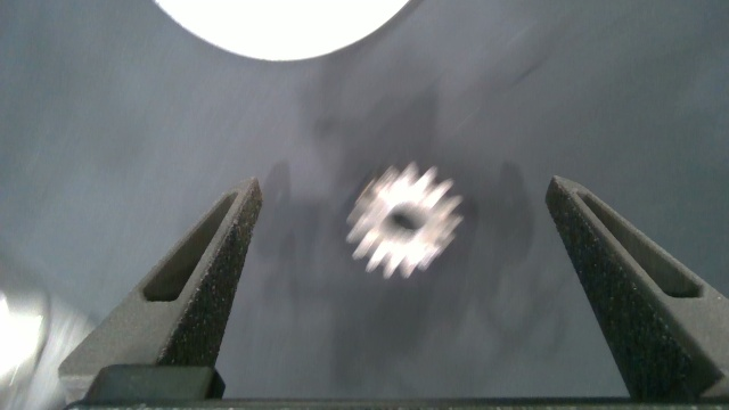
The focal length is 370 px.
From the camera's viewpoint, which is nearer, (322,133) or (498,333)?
(322,133)

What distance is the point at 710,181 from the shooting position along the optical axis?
0.536 feet

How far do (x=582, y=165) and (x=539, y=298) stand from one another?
6.8 centimetres

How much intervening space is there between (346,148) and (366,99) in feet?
0.075

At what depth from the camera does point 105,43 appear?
0.516 feet

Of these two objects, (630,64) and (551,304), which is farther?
(551,304)

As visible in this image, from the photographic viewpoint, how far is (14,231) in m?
0.185

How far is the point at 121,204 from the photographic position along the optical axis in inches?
7.01

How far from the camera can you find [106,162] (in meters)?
0.172

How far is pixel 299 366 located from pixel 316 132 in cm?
12.6

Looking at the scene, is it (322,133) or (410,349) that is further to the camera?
(410,349)

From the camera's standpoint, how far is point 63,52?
15.9cm

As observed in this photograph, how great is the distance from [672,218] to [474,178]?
0.094m

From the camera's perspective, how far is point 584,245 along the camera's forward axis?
10.1 cm

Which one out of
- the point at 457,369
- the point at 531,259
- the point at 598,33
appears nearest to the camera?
the point at 598,33

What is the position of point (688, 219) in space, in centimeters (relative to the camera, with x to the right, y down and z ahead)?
(14.7, 0.6, 16.9)

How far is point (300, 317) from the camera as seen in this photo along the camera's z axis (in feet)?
0.630

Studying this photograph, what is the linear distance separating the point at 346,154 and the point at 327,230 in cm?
3.8

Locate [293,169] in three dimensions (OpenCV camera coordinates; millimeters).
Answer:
(-35, -17, 170)

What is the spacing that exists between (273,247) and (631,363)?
5.72 inches

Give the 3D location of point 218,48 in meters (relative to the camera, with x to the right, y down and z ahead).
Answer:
(-0.064, -0.067, 0.156)

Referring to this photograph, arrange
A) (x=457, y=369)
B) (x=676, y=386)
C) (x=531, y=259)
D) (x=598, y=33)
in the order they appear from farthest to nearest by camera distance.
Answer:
(x=457, y=369), (x=531, y=259), (x=598, y=33), (x=676, y=386)

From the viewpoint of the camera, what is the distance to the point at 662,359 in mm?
73
